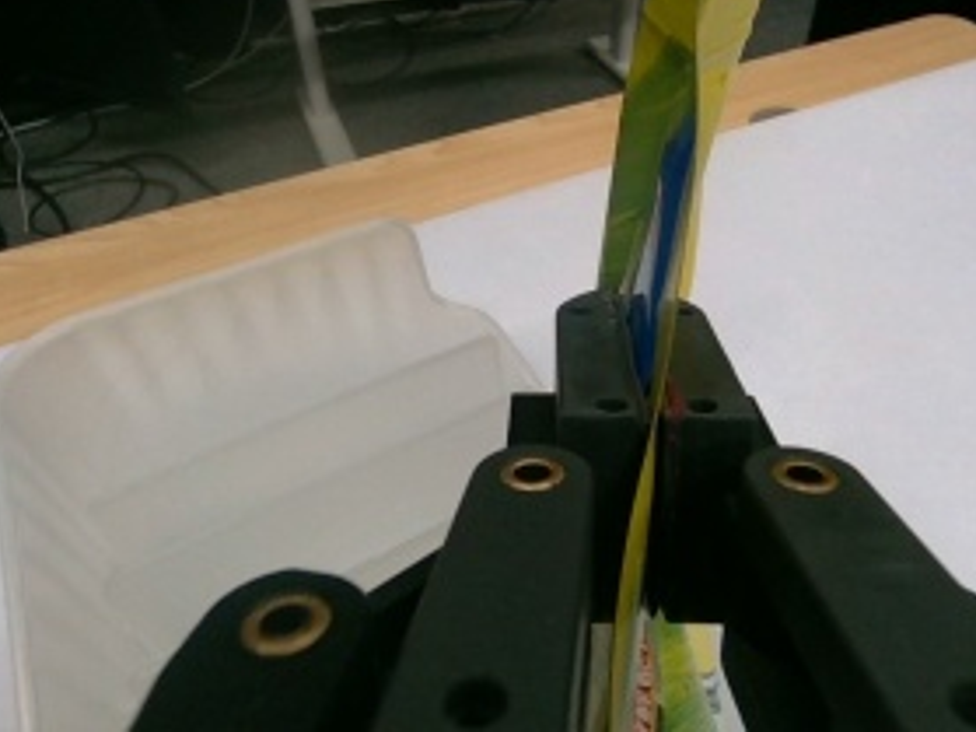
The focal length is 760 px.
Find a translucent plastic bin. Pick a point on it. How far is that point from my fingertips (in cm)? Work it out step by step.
Where the fingertips would meet: at (614, 362), depth ≈ 11.4 cm
Translucent plastic bin: at (295, 450), depth ≈ 21.9 cm
Ahead = object depth - fingertip depth = 21.9 - 11.4 = 10.5 cm
Right of the fingertips ≈ -8.3 cm
Down from the fingertips ≈ 3.2 cm
Distance = √(ahead² + right² + down²) = √(10.5² + (-8.3)² + 3.2²) = 13.8 cm
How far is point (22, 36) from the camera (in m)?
1.454
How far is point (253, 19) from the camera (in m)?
1.606
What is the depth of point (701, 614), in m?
0.083
